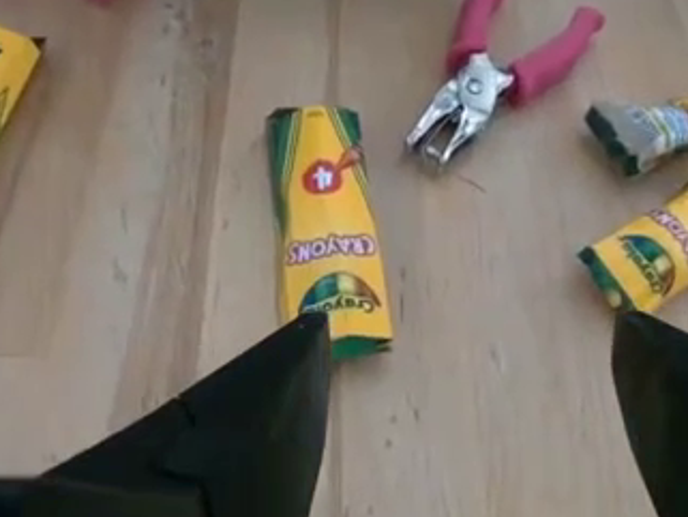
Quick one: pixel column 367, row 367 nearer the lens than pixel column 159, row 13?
Yes.
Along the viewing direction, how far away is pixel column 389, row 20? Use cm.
Roughly 33.2 centimeters.
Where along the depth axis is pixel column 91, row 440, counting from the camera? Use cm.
Roughly 22.1 centimeters.
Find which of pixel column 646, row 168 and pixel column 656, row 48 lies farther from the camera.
Pixel column 656, row 48.
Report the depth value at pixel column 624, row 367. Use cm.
Roughly 10.0 centimeters.
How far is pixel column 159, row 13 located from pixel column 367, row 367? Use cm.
Roughly 18.8 centimeters.
